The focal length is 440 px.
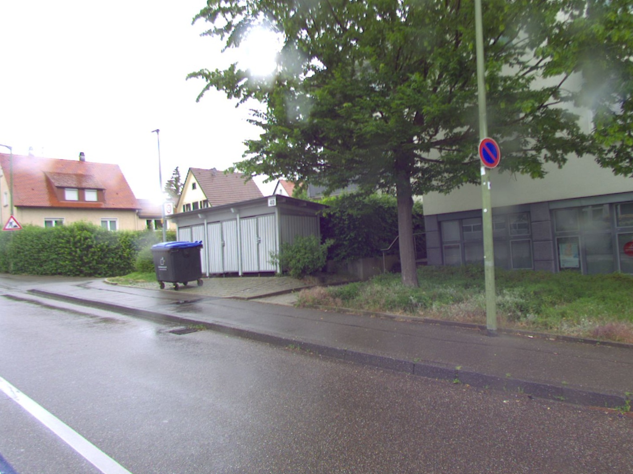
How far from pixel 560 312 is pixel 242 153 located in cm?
771

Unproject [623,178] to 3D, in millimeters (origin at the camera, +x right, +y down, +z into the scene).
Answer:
(7134, -1313, 9941)

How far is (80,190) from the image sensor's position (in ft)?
138

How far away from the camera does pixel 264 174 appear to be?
393 inches

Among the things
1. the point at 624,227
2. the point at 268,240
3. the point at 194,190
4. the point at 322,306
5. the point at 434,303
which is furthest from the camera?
the point at 194,190

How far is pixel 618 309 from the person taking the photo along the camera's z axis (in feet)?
19.6

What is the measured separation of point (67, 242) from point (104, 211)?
23566 millimetres

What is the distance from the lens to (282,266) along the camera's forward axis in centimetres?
1236

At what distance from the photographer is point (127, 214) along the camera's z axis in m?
45.2

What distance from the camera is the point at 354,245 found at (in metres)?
13.5

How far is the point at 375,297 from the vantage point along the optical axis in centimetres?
844

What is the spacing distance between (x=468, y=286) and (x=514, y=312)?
2.35 meters

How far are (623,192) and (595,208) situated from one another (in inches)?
31.7

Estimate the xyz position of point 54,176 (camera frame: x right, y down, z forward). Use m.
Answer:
(-24.63, -5.59, 42.97)

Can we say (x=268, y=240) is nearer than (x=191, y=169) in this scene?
Yes

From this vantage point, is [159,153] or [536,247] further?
[159,153]

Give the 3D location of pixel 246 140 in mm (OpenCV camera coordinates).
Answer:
(-1505, -2038, 9696)

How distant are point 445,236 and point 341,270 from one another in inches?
131

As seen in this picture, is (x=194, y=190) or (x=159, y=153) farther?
(x=194, y=190)

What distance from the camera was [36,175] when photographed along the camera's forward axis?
42.1 metres

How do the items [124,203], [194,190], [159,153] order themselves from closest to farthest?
1. [159,153]
2. [124,203]
3. [194,190]

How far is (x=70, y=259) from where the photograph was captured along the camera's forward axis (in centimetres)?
2162

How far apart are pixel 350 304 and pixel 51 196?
4116cm
